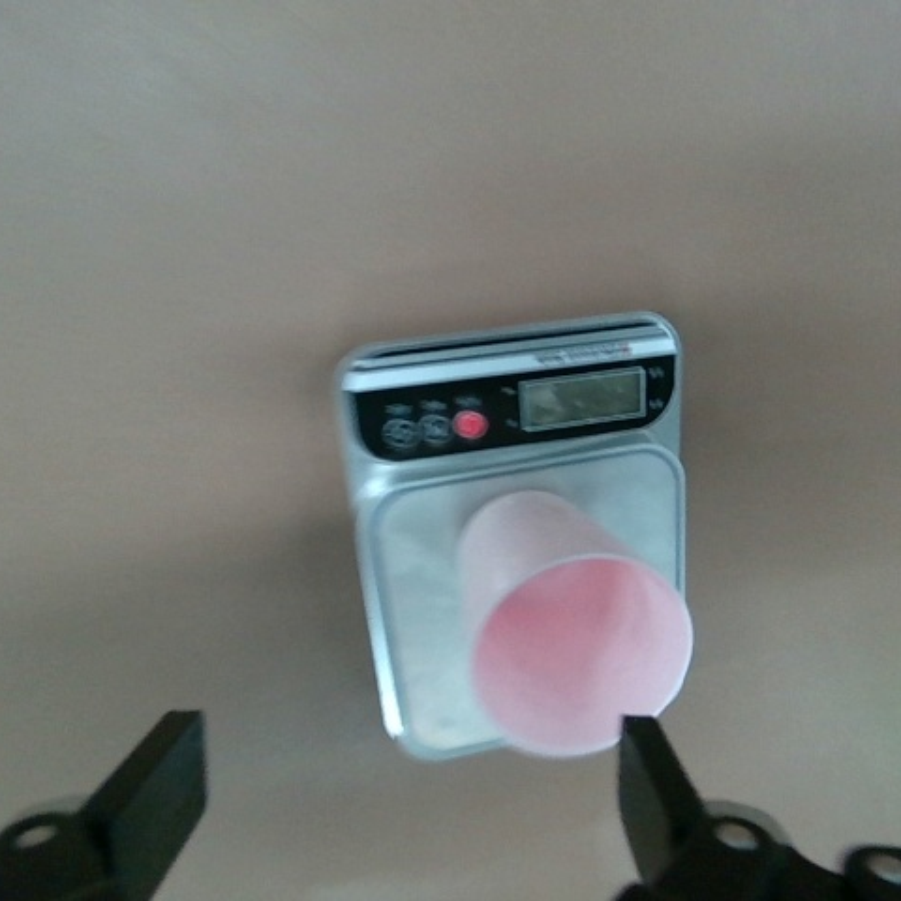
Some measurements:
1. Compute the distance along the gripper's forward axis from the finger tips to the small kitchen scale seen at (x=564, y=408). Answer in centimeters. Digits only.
14.0
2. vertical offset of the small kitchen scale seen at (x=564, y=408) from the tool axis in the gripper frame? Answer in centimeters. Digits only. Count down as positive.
-7.1
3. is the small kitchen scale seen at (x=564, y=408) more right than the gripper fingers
Yes.
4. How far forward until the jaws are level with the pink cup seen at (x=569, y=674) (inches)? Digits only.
3.7
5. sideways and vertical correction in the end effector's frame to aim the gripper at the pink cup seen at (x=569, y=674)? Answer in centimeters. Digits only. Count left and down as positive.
(-4.9, 2.3)
